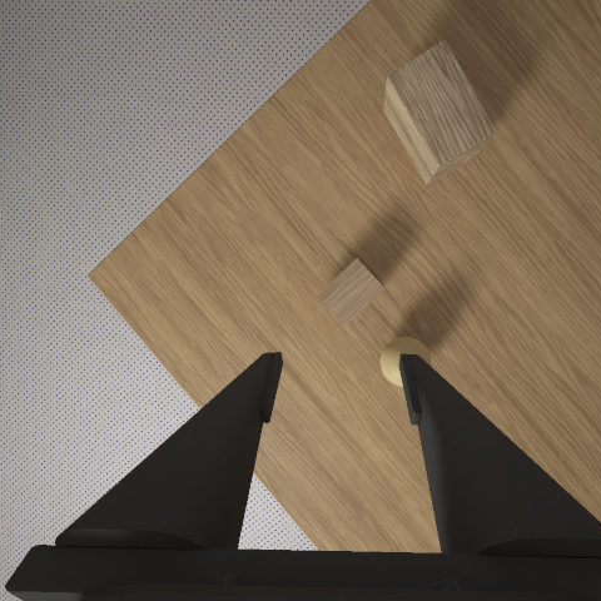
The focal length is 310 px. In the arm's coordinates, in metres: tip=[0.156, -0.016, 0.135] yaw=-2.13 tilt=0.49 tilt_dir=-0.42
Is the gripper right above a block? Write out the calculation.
Block: at (351, 292)
Where the gripper would land: (354, 310)
Gap right in the image ~ -0.003 m
Gap up in the image ~ 0.015 m
Image right, in the arm's axes = (cos(yaw), sin(yaw)) = (cos(-2.13), sin(-2.13)) = (-0.531, -0.848)
Image up, in the arm's axes = (-sin(yaw), cos(yaw)) = (0.848, -0.531)
Move = gap right * image right + gap up * image up = -0.003 * (-0.531, -0.848) + 0.015 * (0.848, -0.531) = (0.014, -0.005) m
Goal = tip + move = (0.156, -0.016) + (0.014, -0.005) = (0.170, -0.021) m
Distance to move = sqrt(0.014**2 + (-0.005)**2) = 0.015 m
Lined up (within 0.02 m)? 0.015 < 0.02, so yes
